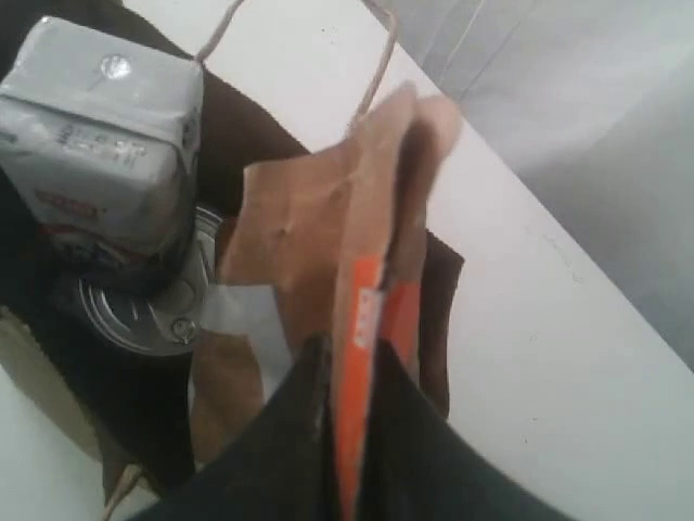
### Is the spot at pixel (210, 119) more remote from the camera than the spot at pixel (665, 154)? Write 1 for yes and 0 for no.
0

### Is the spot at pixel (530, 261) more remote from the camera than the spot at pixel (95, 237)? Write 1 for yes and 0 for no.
1

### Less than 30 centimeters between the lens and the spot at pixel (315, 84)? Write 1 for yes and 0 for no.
0

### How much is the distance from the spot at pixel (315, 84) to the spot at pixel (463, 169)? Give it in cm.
19

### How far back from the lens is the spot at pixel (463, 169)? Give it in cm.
59

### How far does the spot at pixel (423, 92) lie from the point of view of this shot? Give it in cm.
62

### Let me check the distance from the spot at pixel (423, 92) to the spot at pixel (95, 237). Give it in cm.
51

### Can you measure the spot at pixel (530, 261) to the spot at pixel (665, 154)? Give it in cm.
17

